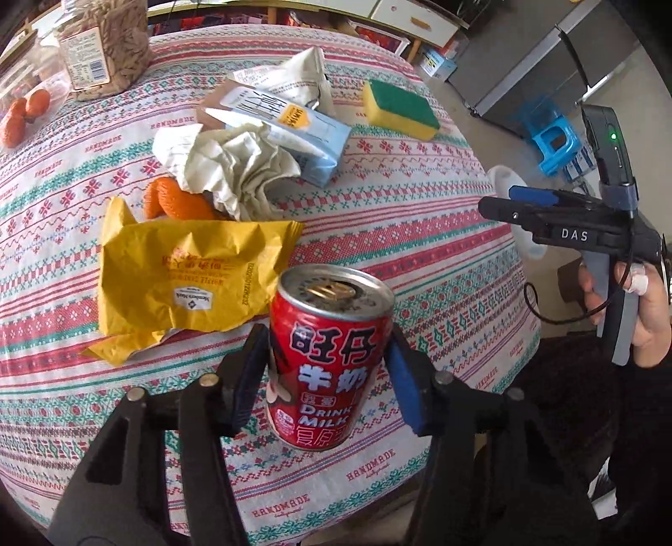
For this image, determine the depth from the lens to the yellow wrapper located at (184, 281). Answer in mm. Approximately 128 mm.
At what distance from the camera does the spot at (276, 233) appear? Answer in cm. Approximately 14.0 cm.
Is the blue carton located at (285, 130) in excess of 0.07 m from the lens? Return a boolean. True
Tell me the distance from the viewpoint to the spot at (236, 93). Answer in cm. Approximately 16.6 cm.
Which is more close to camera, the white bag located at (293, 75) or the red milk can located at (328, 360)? The red milk can.
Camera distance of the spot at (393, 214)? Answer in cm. Approximately 22.2 cm.
